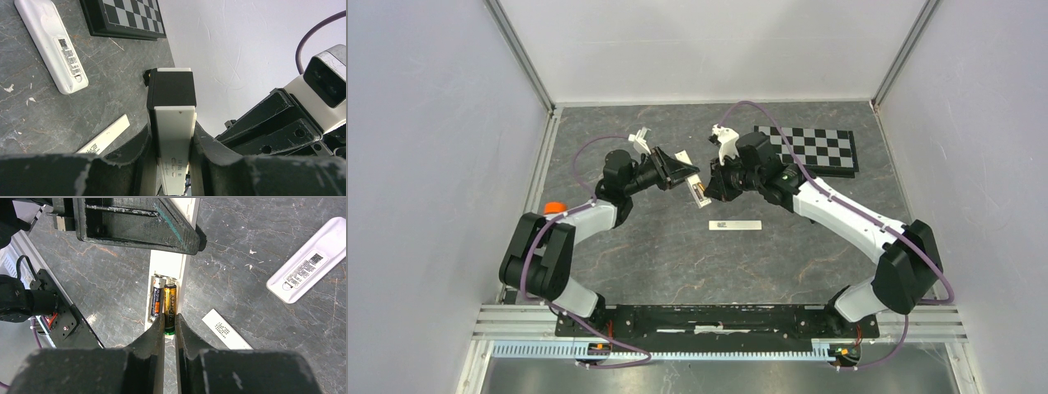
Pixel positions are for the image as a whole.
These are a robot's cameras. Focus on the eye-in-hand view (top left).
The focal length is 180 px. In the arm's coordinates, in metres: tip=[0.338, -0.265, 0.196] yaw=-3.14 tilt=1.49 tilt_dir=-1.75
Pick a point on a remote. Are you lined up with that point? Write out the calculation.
Remote: at (173, 134)
Spot straight below the gripper: (35, 143)
Error right in the image ≈ -0.040 m, after correcting for the viewing angle (in raw pixels, the point is right of the landing spot)
Error up in the image ≈ -0.025 m, after correcting for the viewing angle (in raw pixels, the point is above the landing spot)
Image right, in the arm's axes = (cos(yaw), sin(yaw)) = (cos(-3.14), sin(-3.14)) = (-1.000, -0.002)
Image up, in the arm's axes = (-sin(yaw), cos(yaw)) = (0.002, -1.000)
Move = error right × image right + error up × image up = -0.040 × (-1.000, -0.002) + (-0.025) × (0.002, -1.000) = (0.040, 0.025) m
Target = tip + move = (0.338, -0.265) + (0.040, 0.025) = (0.378, -0.240) m
Length of the move = √(0.040² + 0.025²) = 0.047 m
Lined up (within 0.02 m)? 0.047 ≥ 0.02, so no
